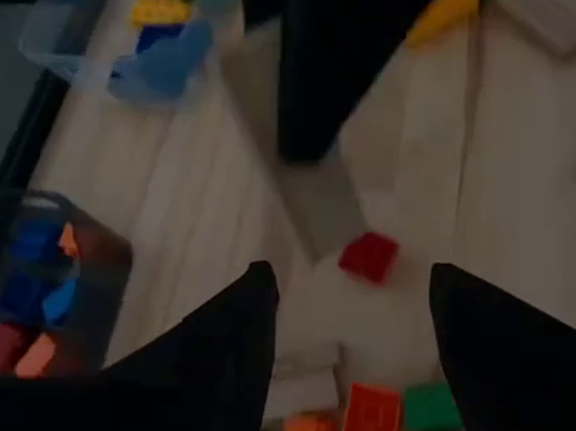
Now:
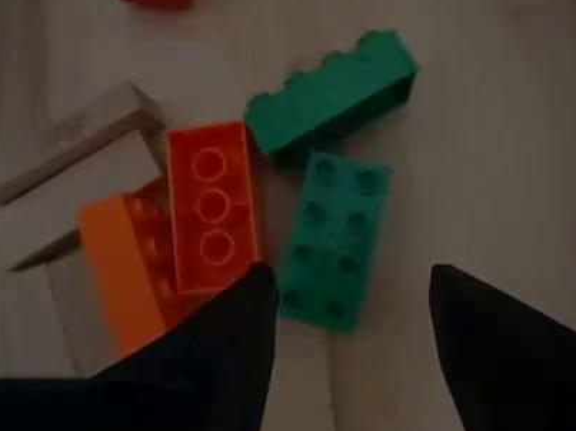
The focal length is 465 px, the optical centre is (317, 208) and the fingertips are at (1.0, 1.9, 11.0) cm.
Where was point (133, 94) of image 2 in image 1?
[337, 351]
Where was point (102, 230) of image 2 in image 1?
out of view
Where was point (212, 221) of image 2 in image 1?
out of view
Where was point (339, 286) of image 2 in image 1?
out of view
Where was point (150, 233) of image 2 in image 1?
out of view
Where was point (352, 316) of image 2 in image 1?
out of view
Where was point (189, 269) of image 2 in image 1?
out of view
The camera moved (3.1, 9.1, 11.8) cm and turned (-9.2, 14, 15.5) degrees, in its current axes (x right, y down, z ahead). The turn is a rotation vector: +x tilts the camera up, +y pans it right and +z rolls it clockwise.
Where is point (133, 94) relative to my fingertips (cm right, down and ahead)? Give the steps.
Same point in image 1: (337, 351)
Lens distortion: small
Without the rotation = (337, 351) rotated by (9.2, -14, -15.5) degrees = (252, 279)
Disparity in y = 279 − 94 = 185 px
Pixels from centre = 279 − 208 = 71 px
Depth = (focal length × move down − pixels from centre × move ahead) / disparity = (465 × 9.1 − 71 × 11.8) / 185 = (4231.5 − 837.8) / 185 = 3393.7 / 185 = 18.3 cm
Right of the camera = (x − centre x) × depth / focal length = (133 − 317) × 18.3 / 465 = -7.2 cm
Down from the camera = (y − centre y) × depth / focal length = (94 − 208) × 18.3 / 465 = -4.5 cm
Offset = (right, down, depth) − fingertips = (-7.2, -4.5, 18.3) − (1.0, 1.9, 11.0) = (-8.2, -6.4, 7.3) cm
Would the fingertips close on that exact spot? no
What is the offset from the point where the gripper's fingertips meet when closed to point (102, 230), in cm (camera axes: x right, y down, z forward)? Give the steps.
Same point in image 1: out of view, so can't triangulate
Estimated depth ≈ 16.8 cm
Right of the camera = (x − centre x) × depth / focal length = (102 − 317) × 16.8 / 465 = -7.8 cm
Down from the camera = (y − centre y) × depth / focal length = (230 − 208) × 16.8 / 465 = 0.8 cm
Offset = (right, down, depth) − fingertips = (-7.8, 0.8, 16.8) − (1.0, 1.9, 11.0) = (-8.8, -1.1, 5.8) cm
Would the fingertips close on that exact spot? no
